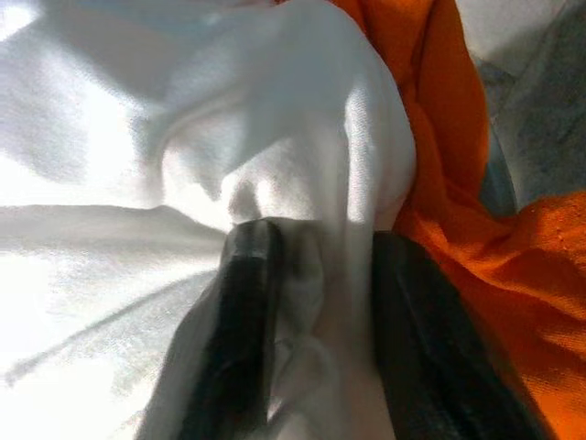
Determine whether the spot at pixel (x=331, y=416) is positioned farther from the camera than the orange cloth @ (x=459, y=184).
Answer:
No.
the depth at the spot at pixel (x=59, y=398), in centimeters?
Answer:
About 9.0 cm.
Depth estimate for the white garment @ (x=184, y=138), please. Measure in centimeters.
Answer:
About 8.2 cm.
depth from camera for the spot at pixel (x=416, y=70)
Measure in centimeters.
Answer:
About 10.5 cm.
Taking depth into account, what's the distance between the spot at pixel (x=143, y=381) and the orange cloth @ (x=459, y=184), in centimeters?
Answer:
About 9.9 cm.
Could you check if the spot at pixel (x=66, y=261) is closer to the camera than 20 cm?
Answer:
Yes.
